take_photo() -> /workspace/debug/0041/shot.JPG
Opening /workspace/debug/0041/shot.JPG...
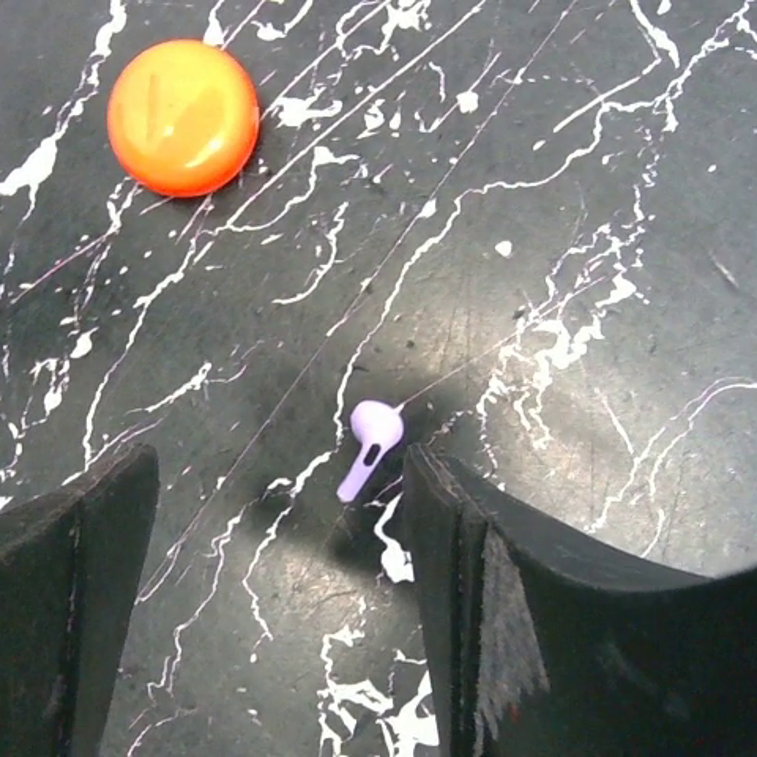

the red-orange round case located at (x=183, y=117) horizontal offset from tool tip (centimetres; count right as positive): -3
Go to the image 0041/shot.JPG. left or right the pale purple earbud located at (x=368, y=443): right
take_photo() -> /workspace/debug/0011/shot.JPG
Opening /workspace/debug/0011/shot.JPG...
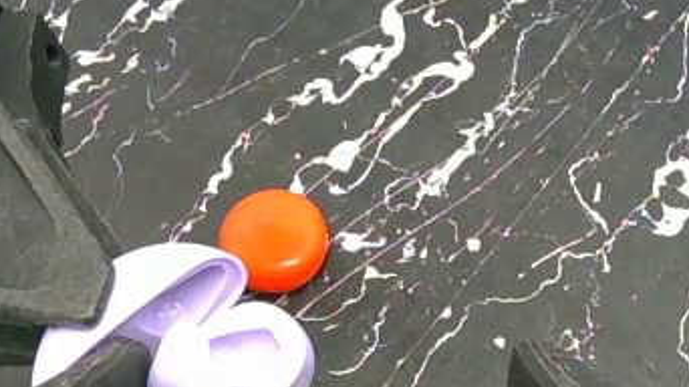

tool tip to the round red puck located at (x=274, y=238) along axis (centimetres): 15
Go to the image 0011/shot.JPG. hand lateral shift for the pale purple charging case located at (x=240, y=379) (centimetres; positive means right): -2
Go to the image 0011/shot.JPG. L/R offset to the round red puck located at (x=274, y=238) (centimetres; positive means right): -3
